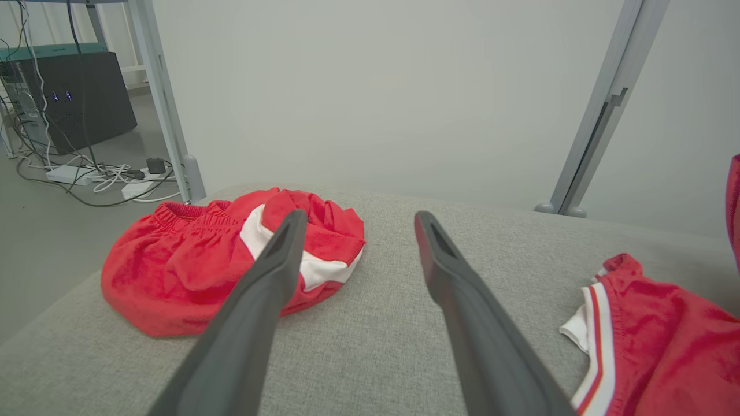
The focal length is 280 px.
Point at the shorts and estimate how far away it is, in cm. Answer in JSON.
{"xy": [191, 271], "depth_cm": 21.7}
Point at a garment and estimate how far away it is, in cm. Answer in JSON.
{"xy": [665, 334], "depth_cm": 18.0}
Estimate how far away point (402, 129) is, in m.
0.641
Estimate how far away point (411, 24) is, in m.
0.540
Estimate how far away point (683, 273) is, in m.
0.266
